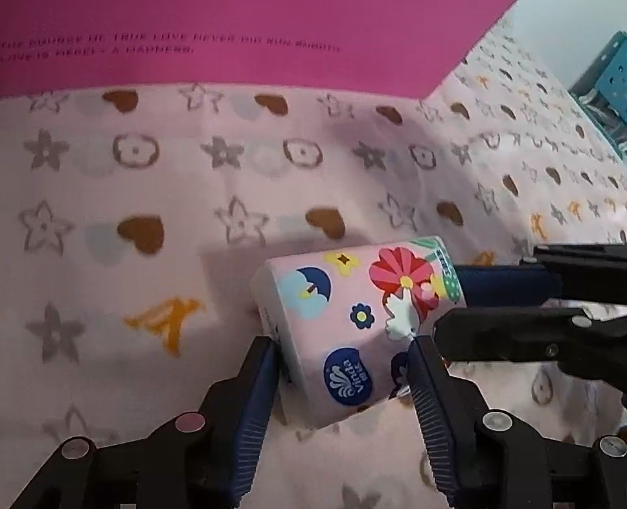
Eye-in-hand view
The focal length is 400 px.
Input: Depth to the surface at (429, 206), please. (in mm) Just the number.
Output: 206
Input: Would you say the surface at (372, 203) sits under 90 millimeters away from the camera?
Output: No
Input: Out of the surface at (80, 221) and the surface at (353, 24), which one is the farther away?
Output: surface at (353, 24)
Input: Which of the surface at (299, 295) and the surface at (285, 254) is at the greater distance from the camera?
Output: surface at (285, 254)
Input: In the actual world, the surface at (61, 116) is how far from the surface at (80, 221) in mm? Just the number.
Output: 59
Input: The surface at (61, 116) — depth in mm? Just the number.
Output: 147
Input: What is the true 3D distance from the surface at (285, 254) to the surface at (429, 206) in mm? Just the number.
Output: 90
